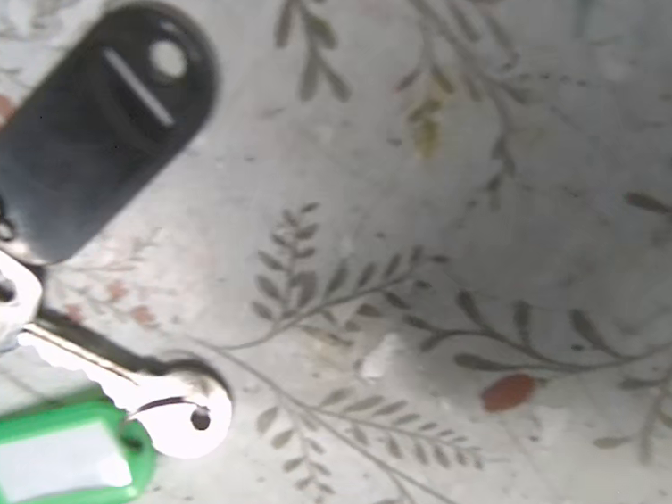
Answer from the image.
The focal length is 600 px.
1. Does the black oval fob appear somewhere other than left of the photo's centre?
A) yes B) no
B
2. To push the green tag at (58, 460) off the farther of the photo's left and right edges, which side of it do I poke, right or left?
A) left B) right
A
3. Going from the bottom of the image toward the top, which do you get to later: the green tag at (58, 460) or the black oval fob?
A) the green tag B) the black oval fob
B
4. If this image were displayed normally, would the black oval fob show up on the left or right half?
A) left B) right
A
